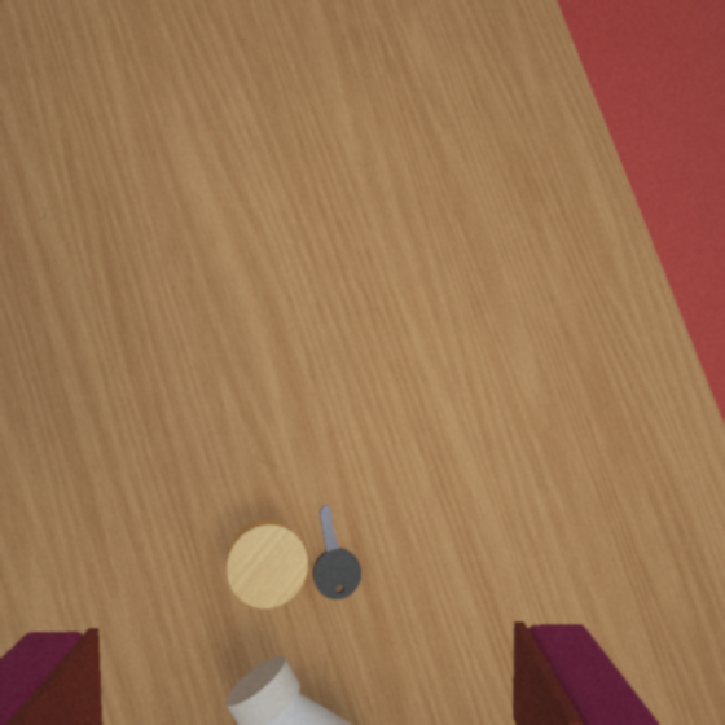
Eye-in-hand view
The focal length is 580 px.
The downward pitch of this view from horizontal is 74 deg.
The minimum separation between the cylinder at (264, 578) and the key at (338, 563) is 0.7cm.
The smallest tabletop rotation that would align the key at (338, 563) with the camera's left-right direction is 60 deg.
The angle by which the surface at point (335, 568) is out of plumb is 90 deg.
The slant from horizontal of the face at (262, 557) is 0 deg.
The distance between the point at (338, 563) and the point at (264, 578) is 4.4cm.
